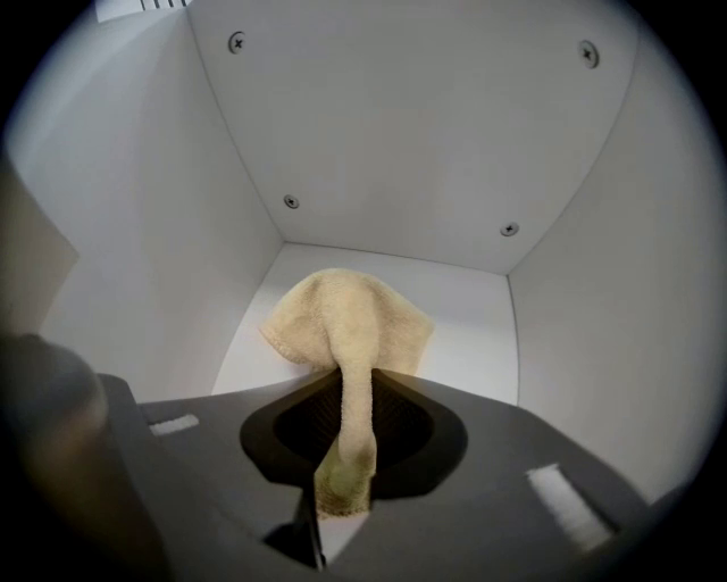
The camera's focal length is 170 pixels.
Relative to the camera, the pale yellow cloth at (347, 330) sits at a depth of 102 mm.
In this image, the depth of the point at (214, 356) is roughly 116 mm.
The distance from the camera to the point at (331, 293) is 108 mm.
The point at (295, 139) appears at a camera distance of 88 mm.
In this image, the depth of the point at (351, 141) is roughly 86 mm.
